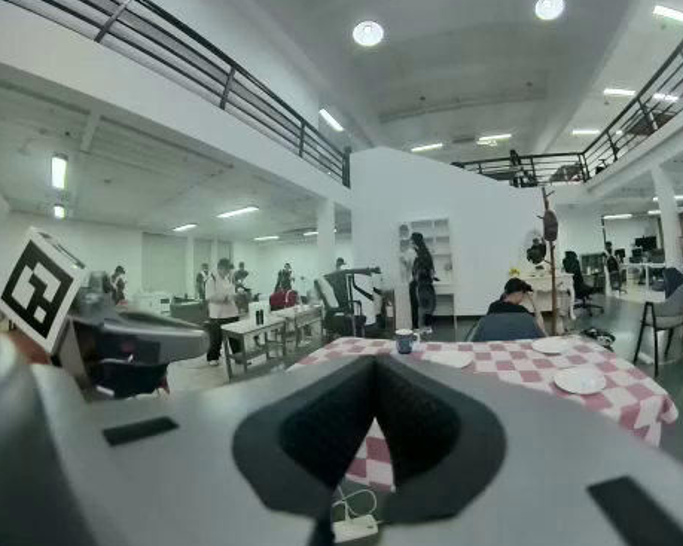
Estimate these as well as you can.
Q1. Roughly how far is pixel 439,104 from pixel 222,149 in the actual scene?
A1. 6.51 m

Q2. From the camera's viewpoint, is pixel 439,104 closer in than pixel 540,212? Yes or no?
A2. No

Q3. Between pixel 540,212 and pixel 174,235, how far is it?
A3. 8.15 m

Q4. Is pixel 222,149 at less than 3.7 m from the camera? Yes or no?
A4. Yes

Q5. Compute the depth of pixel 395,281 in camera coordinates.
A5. 4.10 m

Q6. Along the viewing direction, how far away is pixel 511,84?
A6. 3.65 m

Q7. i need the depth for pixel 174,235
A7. 5.18 m

